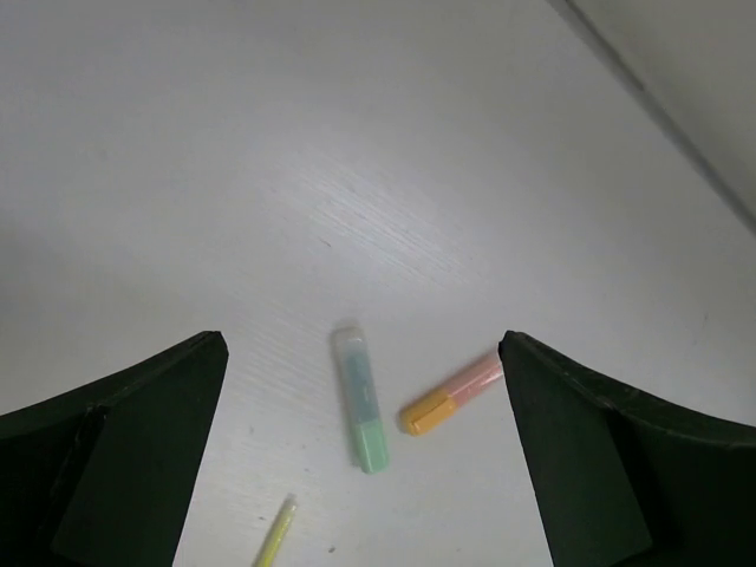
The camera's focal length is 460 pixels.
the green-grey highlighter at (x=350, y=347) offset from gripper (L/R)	left by 1.8 cm
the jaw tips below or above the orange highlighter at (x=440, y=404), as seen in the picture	above
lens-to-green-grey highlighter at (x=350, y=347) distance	35.5 cm
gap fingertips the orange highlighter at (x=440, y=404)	25.1 cm
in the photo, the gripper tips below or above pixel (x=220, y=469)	above
